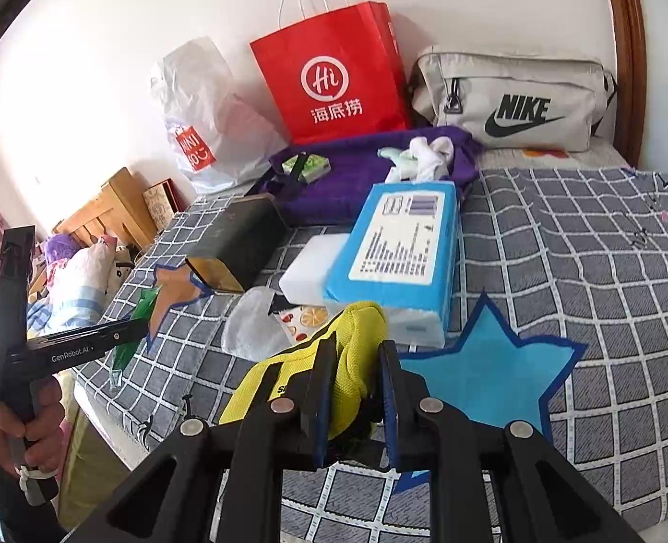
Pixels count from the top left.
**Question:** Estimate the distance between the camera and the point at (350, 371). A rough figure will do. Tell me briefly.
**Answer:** About 4 inches from the camera.

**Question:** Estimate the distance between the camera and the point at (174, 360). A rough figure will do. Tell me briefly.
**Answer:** About 12 inches from the camera.

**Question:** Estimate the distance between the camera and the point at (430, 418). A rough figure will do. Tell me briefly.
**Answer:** About 3 inches from the camera.

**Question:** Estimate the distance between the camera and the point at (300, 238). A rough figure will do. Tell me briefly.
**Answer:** About 15 inches from the camera.

